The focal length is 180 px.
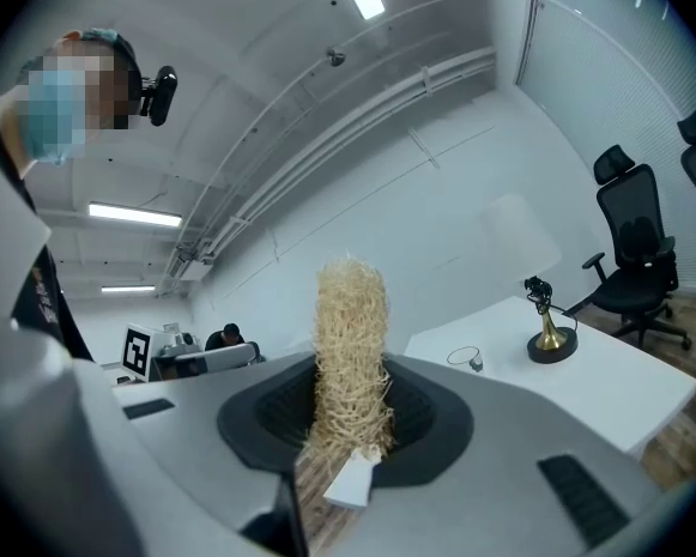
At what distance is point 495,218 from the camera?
12.30 inches

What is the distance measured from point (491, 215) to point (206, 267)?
4.393 m

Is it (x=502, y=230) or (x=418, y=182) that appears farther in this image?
(x=418, y=182)

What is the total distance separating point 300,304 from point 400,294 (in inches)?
54.96

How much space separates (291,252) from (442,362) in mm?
2373

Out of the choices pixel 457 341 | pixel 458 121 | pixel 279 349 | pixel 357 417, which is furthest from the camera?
pixel 279 349

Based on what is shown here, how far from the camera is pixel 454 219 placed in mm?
1604

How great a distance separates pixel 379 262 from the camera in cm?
198.5

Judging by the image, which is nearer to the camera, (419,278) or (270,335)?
(419,278)

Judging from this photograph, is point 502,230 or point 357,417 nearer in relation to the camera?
point 357,417

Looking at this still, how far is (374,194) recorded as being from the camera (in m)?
1.960

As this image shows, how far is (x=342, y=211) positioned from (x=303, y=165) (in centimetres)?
71.6

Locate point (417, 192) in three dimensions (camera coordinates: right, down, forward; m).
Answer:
(0.750, -0.925, 1.749)

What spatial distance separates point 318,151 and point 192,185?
2.153m

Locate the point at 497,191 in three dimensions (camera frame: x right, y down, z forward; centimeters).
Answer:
(150.2, -85.7, 137.5)

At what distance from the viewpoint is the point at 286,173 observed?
1.927 meters

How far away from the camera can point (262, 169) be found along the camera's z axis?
8.145ft

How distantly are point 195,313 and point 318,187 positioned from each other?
4.980 m

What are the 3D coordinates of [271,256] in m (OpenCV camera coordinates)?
(-1.213, -0.333, 2.726)

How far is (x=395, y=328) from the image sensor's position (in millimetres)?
1946

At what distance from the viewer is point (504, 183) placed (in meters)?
1.328

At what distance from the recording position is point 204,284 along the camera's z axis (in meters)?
3.914

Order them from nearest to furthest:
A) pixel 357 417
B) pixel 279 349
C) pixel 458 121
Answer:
pixel 357 417 < pixel 458 121 < pixel 279 349
